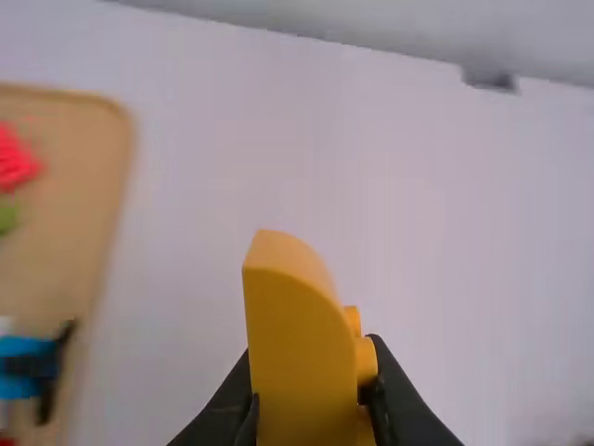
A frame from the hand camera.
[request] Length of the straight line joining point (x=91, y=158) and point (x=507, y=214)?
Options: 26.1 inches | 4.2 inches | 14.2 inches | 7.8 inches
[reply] 14.2 inches
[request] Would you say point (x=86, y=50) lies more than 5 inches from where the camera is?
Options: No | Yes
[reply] Yes
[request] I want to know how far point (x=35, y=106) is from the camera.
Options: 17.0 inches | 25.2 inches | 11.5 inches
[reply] 11.5 inches
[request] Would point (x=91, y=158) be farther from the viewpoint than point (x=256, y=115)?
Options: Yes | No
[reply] No
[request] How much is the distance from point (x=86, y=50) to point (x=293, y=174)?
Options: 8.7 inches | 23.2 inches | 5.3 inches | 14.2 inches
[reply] 8.7 inches
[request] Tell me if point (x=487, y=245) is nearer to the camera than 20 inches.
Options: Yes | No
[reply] Yes
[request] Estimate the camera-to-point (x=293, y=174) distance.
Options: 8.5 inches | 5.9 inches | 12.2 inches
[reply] 12.2 inches
